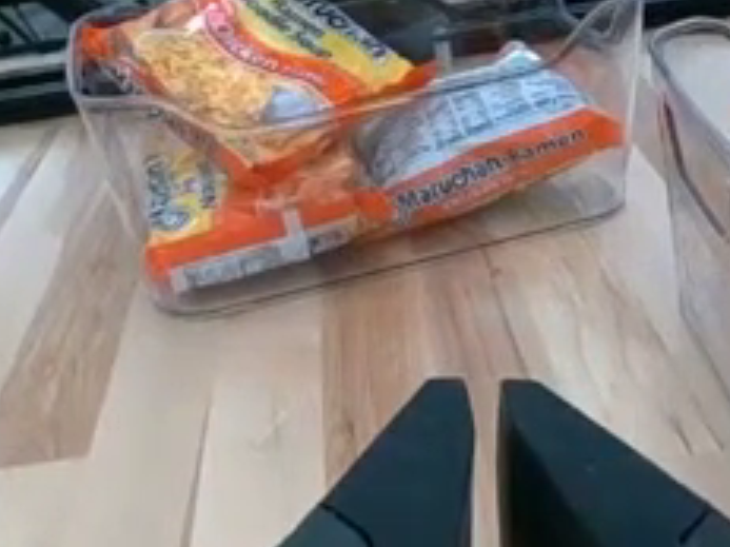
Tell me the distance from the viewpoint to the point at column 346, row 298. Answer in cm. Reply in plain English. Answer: The camera is separated from the point at column 346, row 298 by 45.6 centimeters.
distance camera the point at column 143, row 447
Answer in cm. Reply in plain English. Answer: The camera is separated from the point at column 143, row 447 by 38.2 centimeters.
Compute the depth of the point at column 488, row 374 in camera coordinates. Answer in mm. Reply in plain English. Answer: The point at column 488, row 374 appears at a camera distance of 392 millimeters.
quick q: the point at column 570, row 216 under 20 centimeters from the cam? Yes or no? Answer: no
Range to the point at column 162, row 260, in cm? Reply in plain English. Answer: The point at column 162, row 260 is at a depth of 46.2 centimeters.
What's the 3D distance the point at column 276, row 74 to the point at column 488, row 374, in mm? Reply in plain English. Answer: A string stretched from the point at column 276, row 74 to the point at column 488, row 374 would measure 193 millimeters.
